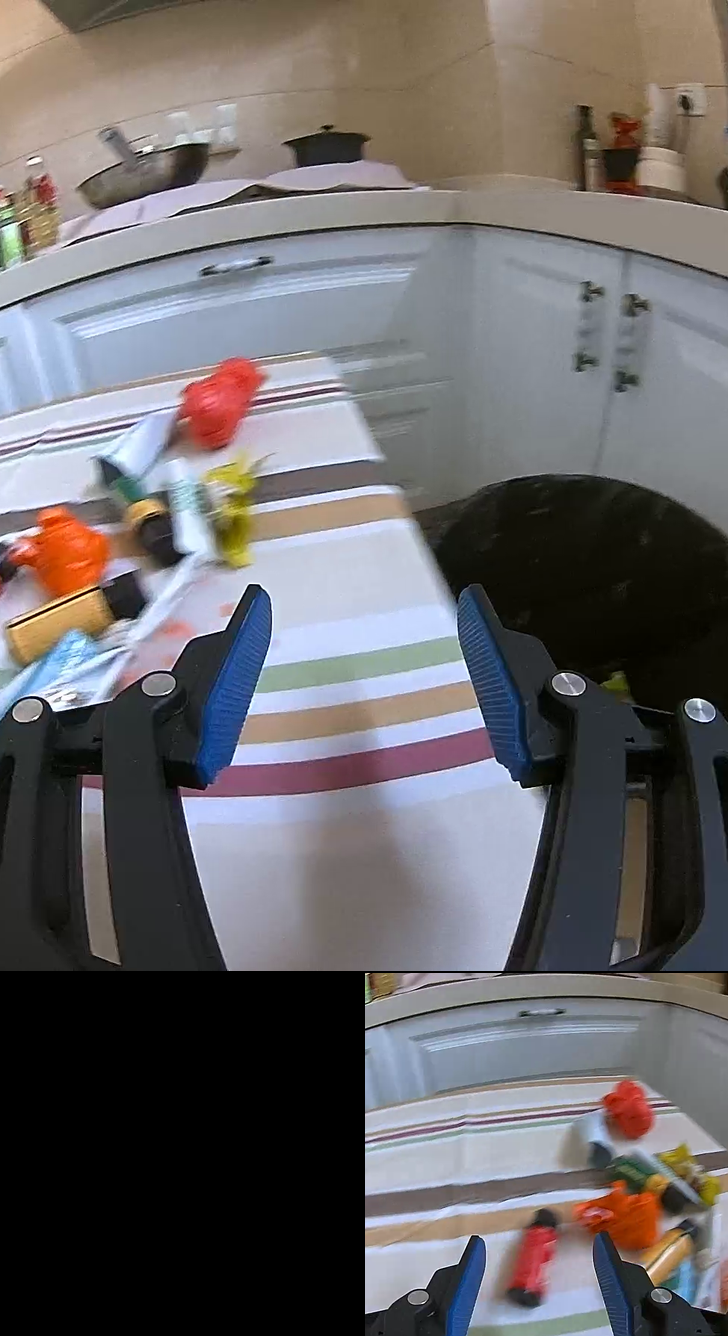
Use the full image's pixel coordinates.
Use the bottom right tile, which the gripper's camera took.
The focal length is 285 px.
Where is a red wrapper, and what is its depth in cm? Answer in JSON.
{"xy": [532, 1261], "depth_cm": 16.9}
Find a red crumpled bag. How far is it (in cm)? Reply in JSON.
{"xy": [627, 1108], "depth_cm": 29.1}
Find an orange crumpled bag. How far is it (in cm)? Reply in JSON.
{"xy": [632, 1217], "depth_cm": 18.3}
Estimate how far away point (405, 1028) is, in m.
0.583
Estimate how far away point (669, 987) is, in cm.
65.4
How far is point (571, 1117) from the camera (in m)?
0.353
